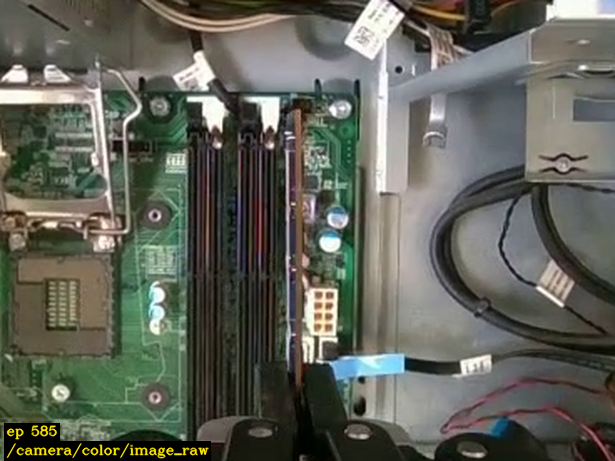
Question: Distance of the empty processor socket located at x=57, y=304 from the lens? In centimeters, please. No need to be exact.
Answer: 26 cm

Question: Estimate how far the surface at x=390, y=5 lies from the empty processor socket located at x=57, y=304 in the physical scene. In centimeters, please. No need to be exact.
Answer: 17 cm

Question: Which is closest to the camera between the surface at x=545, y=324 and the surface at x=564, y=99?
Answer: the surface at x=564, y=99

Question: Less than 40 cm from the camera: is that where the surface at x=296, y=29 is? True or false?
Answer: true

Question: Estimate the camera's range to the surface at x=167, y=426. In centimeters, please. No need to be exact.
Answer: 27 cm

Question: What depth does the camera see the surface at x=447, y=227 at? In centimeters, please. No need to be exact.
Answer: 28 cm

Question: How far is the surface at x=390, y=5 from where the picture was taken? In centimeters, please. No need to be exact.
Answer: 23 cm

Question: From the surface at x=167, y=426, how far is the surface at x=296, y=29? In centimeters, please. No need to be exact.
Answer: 17 cm

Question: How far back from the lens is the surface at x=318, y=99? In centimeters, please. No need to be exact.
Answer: 26 cm

